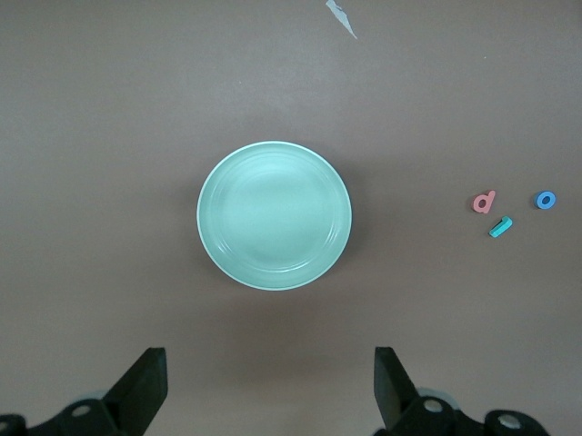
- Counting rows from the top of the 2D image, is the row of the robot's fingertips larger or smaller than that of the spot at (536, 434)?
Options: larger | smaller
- smaller
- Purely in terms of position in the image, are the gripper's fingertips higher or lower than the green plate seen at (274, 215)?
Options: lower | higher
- lower
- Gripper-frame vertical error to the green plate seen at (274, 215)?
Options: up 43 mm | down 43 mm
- up 43 mm
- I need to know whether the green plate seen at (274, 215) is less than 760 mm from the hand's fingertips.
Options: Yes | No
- Yes
